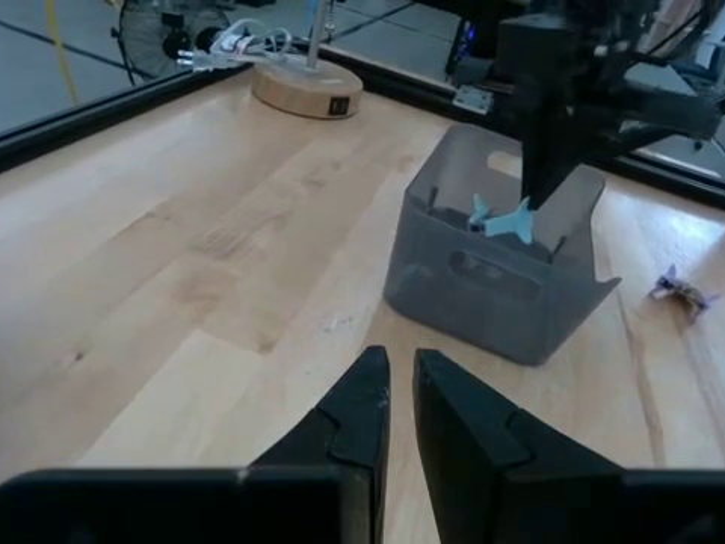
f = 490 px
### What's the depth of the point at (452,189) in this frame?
About 18.4in from the camera.

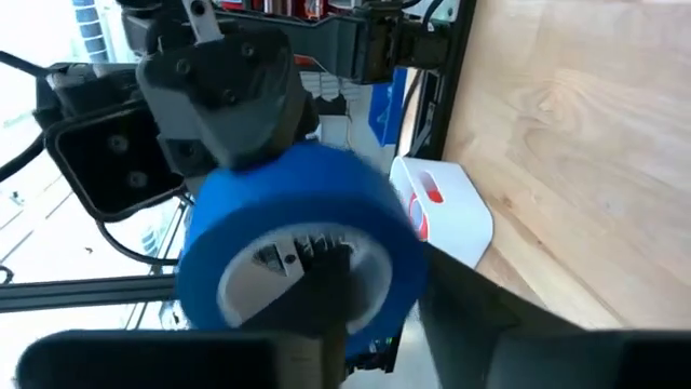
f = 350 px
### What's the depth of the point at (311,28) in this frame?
About 15.9in from the camera.

